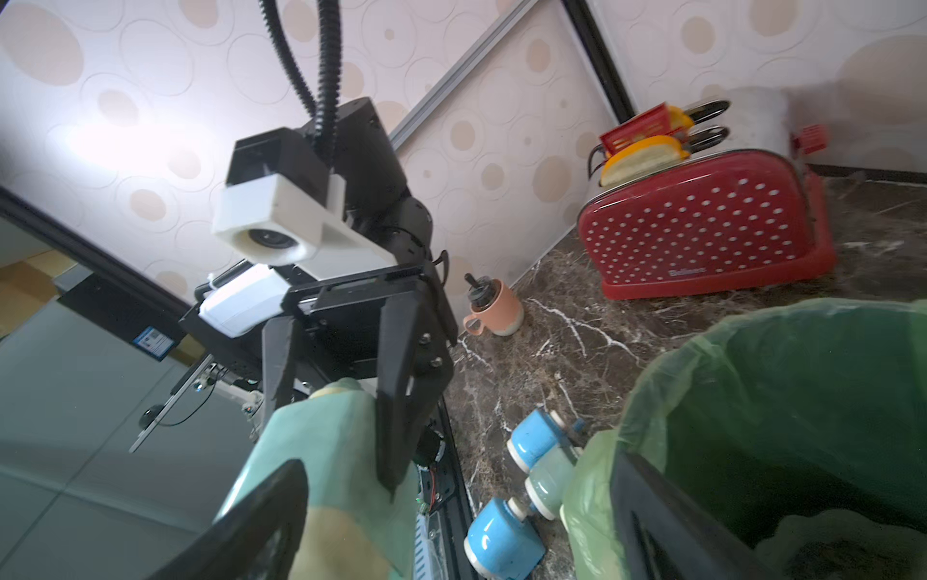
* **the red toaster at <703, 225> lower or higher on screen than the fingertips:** higher
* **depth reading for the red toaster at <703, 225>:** 400 mm
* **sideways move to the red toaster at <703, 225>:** 295 mm to the right
